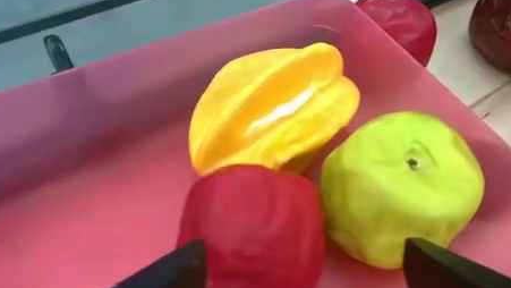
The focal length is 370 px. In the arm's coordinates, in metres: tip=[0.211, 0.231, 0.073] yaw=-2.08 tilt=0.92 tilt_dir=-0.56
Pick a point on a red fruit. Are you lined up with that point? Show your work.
Red fruit: pixel (252, 237)
Where the gripper would land if it went straight down: (300, 279)
Offset right in the picture ≈ -0.018 m
Offset up in the picture ≈ 0.010 m
Picture right, in the arm's axes = (cos(yaw), sin(yaw)) = (cos(-2.08), sin(-2.08)) = (-0.487, -0.873)
Picture up, in the arm's axes = (-sin(yaw), cos(yaw)) = (0.873, -0.487)
Move = offset right × picture right + offset up × picture up = -0.018 × (-0.487, -0.873) + 0.010 × (0.873, -0.487) = (0.017, 0.011) m
Goal = tip + move = (0.211, 0.231) + (0.017, 0.011) = (0.228, 0.242) m
Distance to move = √(0.017² + 0.011²) = 0.02025 m
Lined up (within 0.02 m)? 0.02025 ≥ 0.02, so no
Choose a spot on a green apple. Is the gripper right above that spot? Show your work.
Green apple: pixel (403, 186)
Where the gripper would land if it went straight down: (300, 279)
Offset right in the picture ≈ 0.041 m
Offset up in the picture ≈ 0.035 m
Picture right, in the arm's axes = (cos(yaw), sin(yaw)) = (cos(-2.08), sin(-2.08)) = (-0.487, -0.873)
Picture up, in the arm's axes = (-sin(yaw), cos(yaw)) = (0.873, -0.487)
Move = offset right × picture right + offset up × picture up = 0.041 × (-0.487, -0.873) + 0.035 × (0.873, -0.487) = (0.011, -0.053) m
Goal = tip + move = (0.211, 0.231) + (0.011, -0.053) = (0.222, 0.178) m
Distance to move = √(0.011² + (-0.053)²) = 0.054 m
Lined up (within 0.02 m)? 0.054 ≥ 0.02, so no
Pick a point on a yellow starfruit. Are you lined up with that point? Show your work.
Yellow starfruit: pixel (270, 101)
Where the gripper would land if it went straight down: (300, 279)
Offset right in the picture ≈ -0.012 m
Offset up in the picture ≈ 0.087 m
Picture right, in the arm's axes = (cos(yaw), sin(yaw)) = (cos(-2.08), sin(-2.08)) = (-0.487, -0.873)
Picture up, in the arm's axes = (-sin(yaw), cos(yaw)) = (0.873, -0.487)
Move = offset right × picture right + offset up × picture up = -0.012 × (-0.487, -0.873) + 0.087 × (0.873, -0.487) = (0.082, -0.032) m
Goal = tip + move = (0.211, 0.231) + (0.082, -0.032) = (0.293, 0.199) m
Distance to move = √(0.082² + (-0.032)²) = 0.088 m
Lined up (within 0.02 m)? 0.088 ≥ 0.02, so no
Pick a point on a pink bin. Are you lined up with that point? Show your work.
Pink bin: pixel (50, 237)
Where the gripper would land if it went straight down: (300, 279)
Offset right in the picture ≈ -0.122 m
Offset up in the picture ≈ 0.034 m
Picture right, in the arm's axes = (cos(yaw), sin(yaw)) = (cos(-2.08), sin(-2.08)) = (-0.487, -0.873)
Picture up, in the arm's axes = (-sin(yaw), cos(yaw)) = (0.873, -0.487)
Move = offset right × picture right + offset up × picture up = -0.122 × (-0.487, -0.873) + 0.034 × (0.873, -0.487) = (0.089, 0.090) m
Goal = tip + move = (0.211, 0.231) + (0.089, 0.090) = (0.300, 0.321) m
Distance to move = √(0.089² + 0.090²) = 0.127 m
Lined up (within 0.02 m)? 0.127 ≥ 0.02, so no
